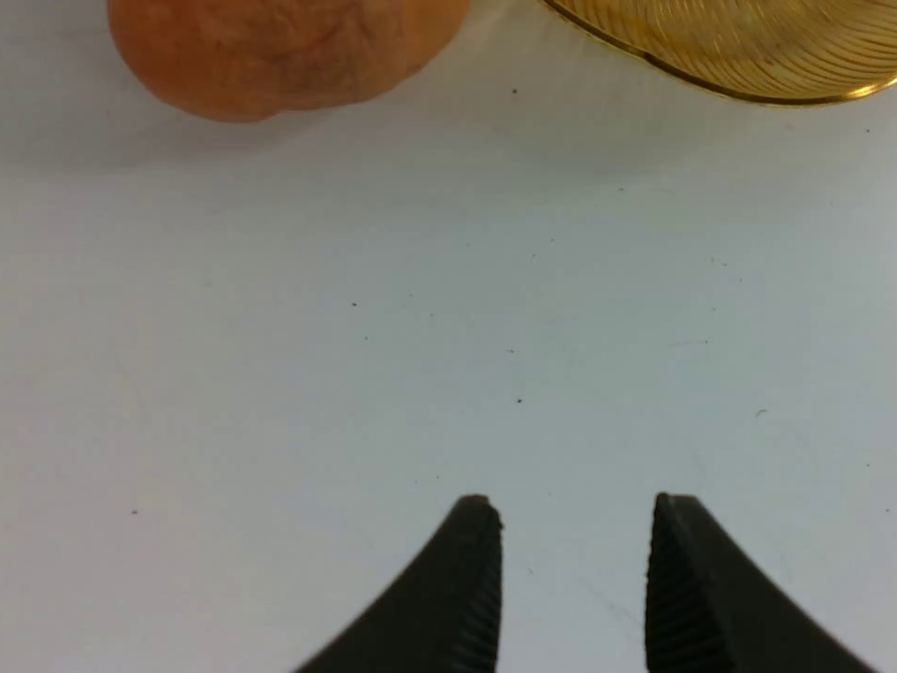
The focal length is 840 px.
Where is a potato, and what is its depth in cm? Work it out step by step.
Location: (284, 47)
Edges: (123, 61), (430, 61)
Size in pixels = 430 - 123 = 307 px
Actual size: about 7.7 cm
Depth = focal length * actual size / size in pixels = 840 * 7.7 / 307 = 21.1 cm
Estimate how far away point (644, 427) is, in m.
0.286
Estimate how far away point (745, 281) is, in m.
0.300
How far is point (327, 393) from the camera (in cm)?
25.9
